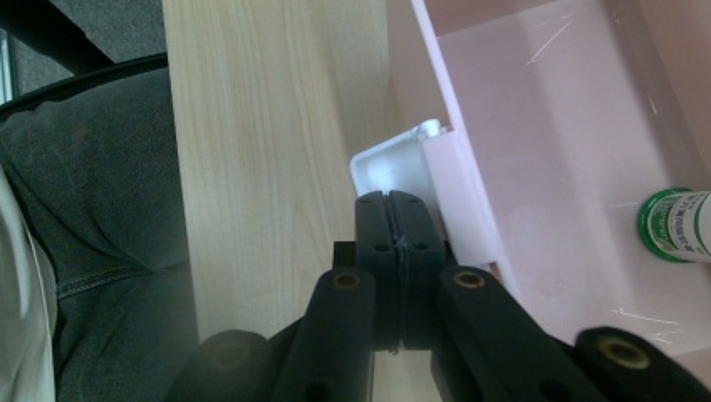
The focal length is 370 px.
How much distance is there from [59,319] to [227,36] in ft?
0.860

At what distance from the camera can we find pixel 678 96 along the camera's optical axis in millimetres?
197

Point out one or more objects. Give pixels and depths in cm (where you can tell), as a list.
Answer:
- green-capped bottle (674, 226): 16.8 cm
- white latch (389, 164)

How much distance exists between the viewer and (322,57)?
0.748ft

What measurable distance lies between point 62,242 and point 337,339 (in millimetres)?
343

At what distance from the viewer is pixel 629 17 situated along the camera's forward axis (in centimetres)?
20.3

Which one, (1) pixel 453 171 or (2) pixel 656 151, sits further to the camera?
(2) pixel 656 151

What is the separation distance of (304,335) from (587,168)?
20.2cm

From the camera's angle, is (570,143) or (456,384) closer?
(456,384)

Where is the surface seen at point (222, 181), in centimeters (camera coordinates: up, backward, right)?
(1.2, -22.8, -8.3)

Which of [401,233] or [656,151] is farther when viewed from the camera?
[656,151]

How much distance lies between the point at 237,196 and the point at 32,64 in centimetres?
115.8

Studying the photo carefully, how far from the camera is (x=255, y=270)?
0.221 meters

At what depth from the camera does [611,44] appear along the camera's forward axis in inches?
8.03

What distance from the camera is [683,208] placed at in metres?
0.165

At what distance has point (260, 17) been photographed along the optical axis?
235mm

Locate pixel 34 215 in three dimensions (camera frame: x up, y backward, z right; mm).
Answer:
(-12, -298, -264)

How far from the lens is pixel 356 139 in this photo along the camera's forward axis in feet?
0.725
